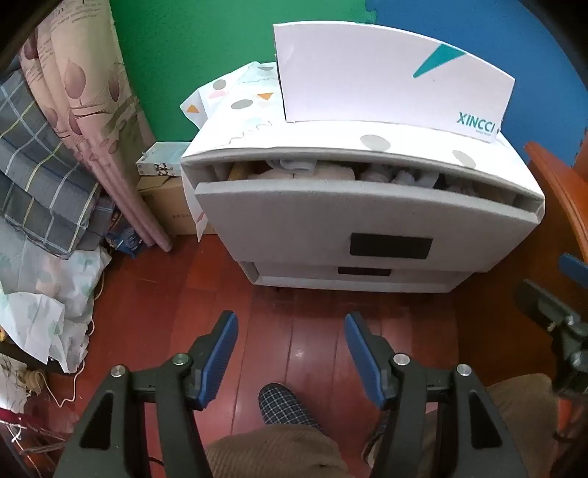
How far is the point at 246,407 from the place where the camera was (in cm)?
47.4

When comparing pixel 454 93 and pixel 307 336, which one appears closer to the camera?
pixel 454 93

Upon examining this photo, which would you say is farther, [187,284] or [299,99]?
[187,284]

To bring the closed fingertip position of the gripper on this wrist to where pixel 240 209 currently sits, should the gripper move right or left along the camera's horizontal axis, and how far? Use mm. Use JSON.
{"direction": "left", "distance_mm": 52}

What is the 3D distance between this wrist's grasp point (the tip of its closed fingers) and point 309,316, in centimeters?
47.0

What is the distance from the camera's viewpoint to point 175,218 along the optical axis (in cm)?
66.0

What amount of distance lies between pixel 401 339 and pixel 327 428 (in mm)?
302

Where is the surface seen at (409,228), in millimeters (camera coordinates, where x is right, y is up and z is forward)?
(130, 27, 223)

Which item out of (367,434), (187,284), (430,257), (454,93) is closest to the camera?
(454,93)

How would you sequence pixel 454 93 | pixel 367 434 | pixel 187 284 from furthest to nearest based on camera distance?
pixel 187 284, pixel 367 434, pixel 454 93

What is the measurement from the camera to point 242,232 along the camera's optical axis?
267mm

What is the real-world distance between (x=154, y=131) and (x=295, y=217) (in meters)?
0.676

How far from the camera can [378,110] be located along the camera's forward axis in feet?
0.659

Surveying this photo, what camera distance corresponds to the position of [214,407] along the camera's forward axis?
47.5 centimetres

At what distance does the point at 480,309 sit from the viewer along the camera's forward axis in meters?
0.425

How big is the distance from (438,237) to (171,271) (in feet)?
2.412

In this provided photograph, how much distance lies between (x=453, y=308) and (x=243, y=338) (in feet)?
2.015

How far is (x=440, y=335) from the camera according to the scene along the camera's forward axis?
502 millimetres

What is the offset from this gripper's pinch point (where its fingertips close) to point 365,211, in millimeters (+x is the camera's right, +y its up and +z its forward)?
(73, 75, 79)

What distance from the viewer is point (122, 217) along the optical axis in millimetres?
597

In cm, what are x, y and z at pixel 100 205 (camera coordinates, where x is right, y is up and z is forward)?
(-58.4, 14.7, 49.8)

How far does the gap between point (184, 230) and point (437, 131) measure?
29.62 inches

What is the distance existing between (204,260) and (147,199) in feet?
0.884

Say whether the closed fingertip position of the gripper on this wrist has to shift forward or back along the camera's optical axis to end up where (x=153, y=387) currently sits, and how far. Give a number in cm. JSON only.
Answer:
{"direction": "back", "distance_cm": 7.1}

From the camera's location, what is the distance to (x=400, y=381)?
0.206 ft

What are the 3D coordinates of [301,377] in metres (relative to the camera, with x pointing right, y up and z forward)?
(0.026, -0.311, 0.505)

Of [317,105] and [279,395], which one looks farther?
[279,395]
